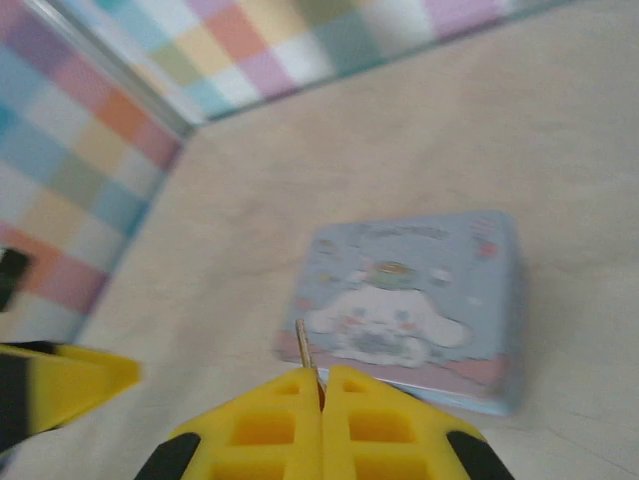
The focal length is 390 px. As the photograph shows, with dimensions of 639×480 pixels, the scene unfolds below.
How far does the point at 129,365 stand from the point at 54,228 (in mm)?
554

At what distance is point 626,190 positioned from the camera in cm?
30.8

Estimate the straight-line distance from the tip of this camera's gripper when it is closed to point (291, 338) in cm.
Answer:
23.2

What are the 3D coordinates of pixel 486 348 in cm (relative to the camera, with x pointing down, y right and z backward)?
(6.4, 10.3, -23.3)

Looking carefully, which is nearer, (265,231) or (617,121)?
(617,121)

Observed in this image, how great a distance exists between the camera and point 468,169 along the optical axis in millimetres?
403

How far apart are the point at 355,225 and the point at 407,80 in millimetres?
299

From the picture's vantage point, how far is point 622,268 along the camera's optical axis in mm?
282

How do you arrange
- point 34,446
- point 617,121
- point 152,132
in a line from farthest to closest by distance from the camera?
point 152,132 → point 34,446 → point 617,121

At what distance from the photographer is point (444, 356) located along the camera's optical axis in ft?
0.805

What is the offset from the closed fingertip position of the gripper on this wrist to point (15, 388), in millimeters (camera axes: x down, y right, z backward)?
(35, -144, -93)

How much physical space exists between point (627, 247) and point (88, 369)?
0.367 m

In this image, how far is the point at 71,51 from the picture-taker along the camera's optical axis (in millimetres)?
747

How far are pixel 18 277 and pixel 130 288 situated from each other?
0.416m

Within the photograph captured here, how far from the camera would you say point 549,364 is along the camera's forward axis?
0.907 ft

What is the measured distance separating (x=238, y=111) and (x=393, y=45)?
1.213 ft

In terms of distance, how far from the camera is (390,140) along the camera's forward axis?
492 millimetres

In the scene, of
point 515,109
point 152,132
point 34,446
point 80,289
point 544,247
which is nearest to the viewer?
point 544,247

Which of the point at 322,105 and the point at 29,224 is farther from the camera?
the point at 29,224

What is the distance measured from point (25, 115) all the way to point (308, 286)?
664mm

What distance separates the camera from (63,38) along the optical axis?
0.737 metres

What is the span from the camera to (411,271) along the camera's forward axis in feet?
0.946

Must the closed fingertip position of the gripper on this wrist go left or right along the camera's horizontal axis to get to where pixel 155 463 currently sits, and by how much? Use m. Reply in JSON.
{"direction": "left", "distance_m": 0.025}

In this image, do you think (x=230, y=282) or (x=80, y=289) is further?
(x=80, y=289)

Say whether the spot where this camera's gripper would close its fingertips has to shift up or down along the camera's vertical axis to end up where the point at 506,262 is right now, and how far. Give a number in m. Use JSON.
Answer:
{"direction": "up", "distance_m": 0.021}

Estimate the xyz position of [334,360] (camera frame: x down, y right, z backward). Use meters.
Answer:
(0.087, 0.015, -0.286)

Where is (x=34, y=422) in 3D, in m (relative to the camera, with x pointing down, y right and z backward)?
(0.086, -0.133, -0.185)
